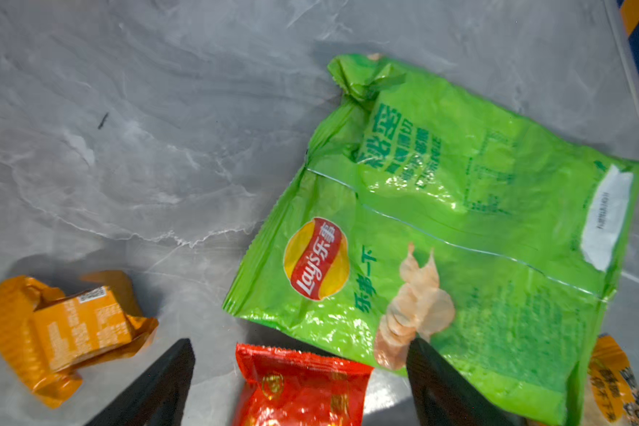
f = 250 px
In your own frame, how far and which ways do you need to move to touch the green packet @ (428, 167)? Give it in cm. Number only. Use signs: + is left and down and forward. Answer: -8.0, -4.3, +8.2
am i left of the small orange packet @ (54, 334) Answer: No
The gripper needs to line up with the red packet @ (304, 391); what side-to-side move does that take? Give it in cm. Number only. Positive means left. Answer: -0.4
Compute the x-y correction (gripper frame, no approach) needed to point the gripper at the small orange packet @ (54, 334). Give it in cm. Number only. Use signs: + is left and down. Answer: +12.5, +2.2
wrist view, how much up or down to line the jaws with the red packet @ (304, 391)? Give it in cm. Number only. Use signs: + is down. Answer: +6.0
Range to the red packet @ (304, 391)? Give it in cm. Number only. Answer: 13.8
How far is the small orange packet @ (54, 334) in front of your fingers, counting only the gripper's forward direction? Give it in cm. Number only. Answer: 2.6
